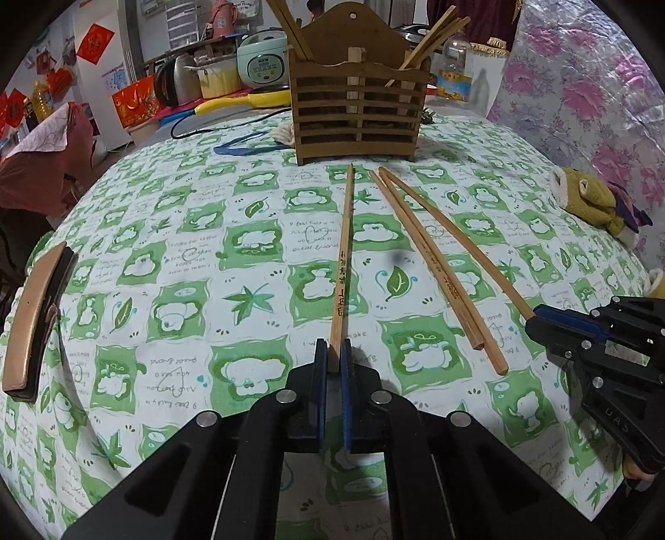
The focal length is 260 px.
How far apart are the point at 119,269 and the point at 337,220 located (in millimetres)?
188

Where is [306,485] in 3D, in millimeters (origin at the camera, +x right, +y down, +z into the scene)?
(-12, 86, 83)

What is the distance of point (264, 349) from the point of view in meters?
0.126

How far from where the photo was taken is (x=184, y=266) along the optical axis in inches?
6.30

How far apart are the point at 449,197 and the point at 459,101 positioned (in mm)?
645

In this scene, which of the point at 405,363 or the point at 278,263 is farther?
the point at 278,263

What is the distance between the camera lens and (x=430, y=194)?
0.731 feet

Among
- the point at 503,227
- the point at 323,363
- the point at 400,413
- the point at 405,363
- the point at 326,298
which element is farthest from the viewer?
the point at 503,227

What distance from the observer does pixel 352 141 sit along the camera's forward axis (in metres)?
0.249

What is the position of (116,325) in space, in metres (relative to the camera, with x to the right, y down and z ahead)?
(-0.150, 0.029, 0.127)

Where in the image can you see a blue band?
(245,146)

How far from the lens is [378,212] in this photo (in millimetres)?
201

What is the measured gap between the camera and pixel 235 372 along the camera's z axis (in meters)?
0.117

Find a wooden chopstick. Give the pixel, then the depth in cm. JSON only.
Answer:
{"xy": [344, 249], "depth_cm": 17.1}

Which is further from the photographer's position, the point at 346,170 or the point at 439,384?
the point at 346,170

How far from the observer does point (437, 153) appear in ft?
0.951

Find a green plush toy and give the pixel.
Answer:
(590,200)

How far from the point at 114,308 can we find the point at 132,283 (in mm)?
25

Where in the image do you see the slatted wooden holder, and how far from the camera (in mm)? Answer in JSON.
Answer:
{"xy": [358, 108], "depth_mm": 219}

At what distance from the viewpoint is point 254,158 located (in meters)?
0.265

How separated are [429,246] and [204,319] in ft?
0.517
